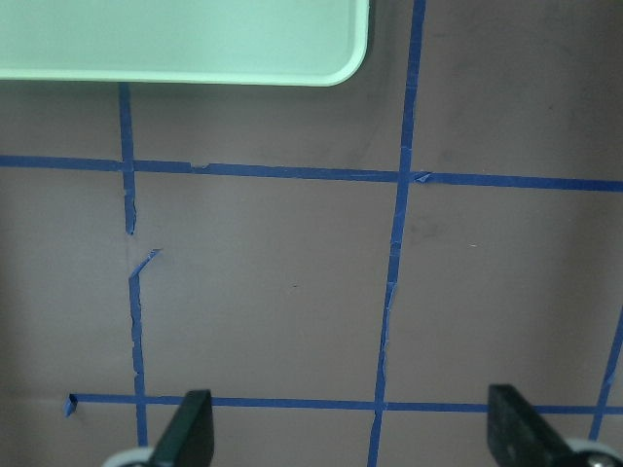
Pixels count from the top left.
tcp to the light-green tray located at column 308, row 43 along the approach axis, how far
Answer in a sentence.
The along-axis distance from the fingertips to the light-green tray located at column 308, row 43 works out to 23.4 cm.
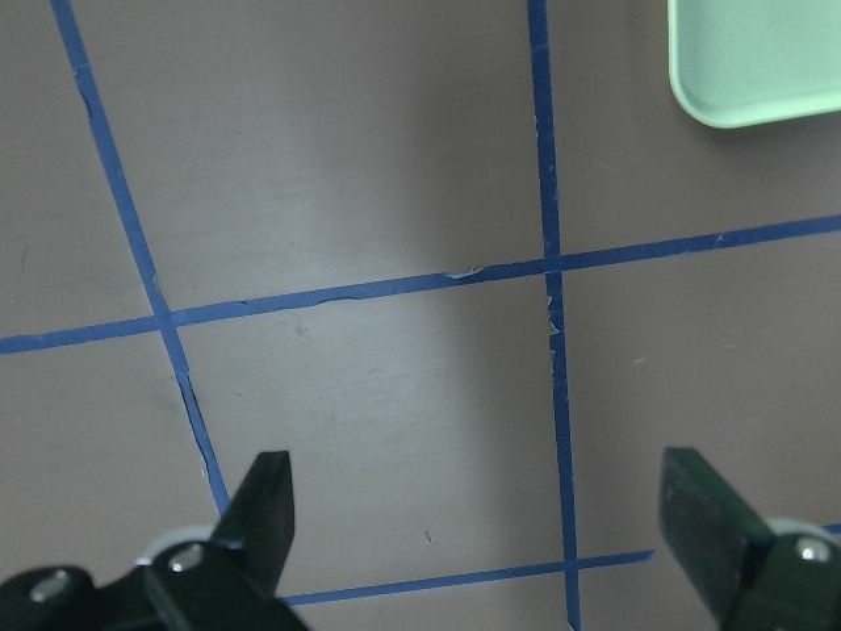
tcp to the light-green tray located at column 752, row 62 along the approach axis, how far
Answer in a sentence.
The along-axis distance from the fingertips to the light-green tray located at column 752, row 62 works out to 20.6 cm.
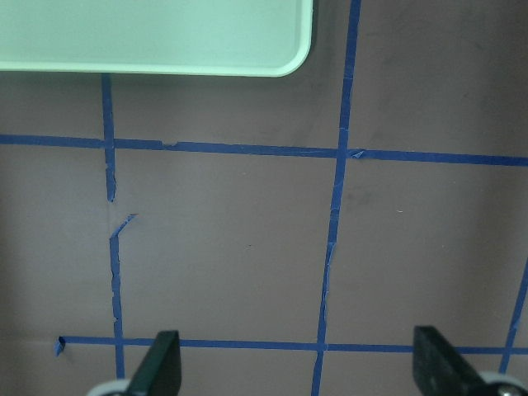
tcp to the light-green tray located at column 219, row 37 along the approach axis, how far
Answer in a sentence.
The along-axis distance from the fingertips to the light-green tray located at column 219, row 37 works out to 23.4 cm.
